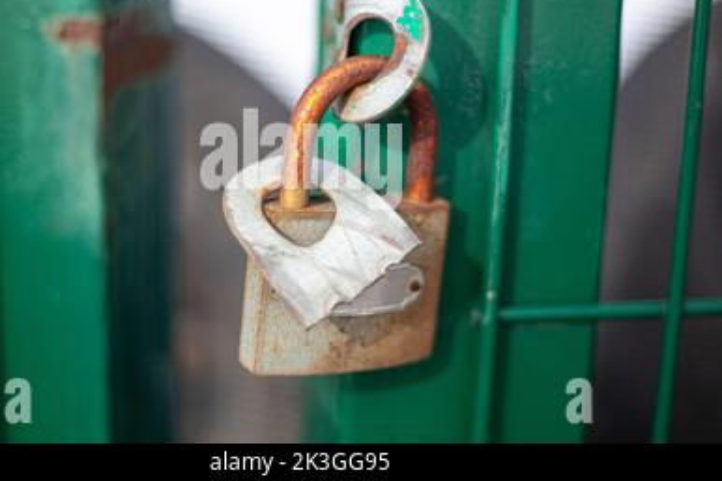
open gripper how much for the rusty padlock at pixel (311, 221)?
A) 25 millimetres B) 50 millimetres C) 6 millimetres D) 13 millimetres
B)

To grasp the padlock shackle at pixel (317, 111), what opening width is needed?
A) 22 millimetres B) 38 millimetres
B)

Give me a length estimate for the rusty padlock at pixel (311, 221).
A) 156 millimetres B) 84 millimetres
B)

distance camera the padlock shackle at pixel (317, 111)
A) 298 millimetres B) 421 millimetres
A)

